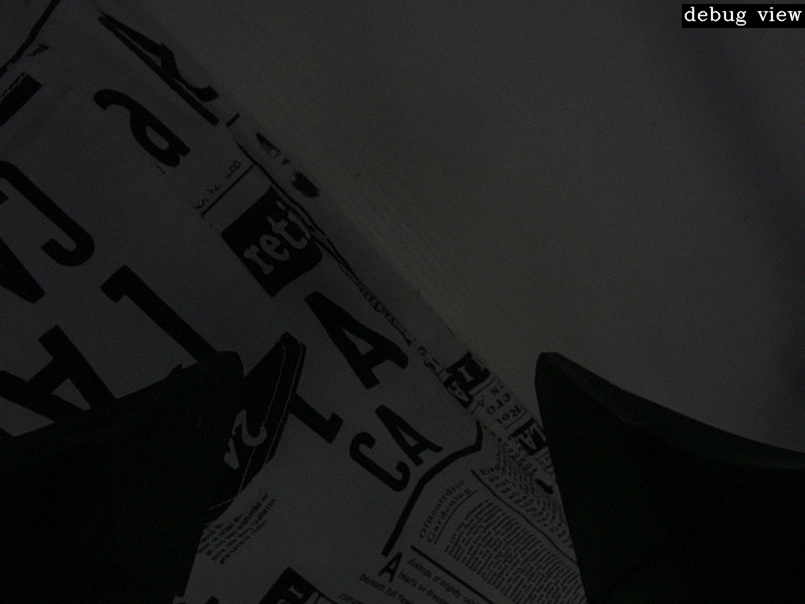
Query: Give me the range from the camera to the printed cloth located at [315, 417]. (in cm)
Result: 20.8 cm.
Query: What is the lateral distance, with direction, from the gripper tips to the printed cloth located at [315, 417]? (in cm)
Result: Left 3.2 cm.
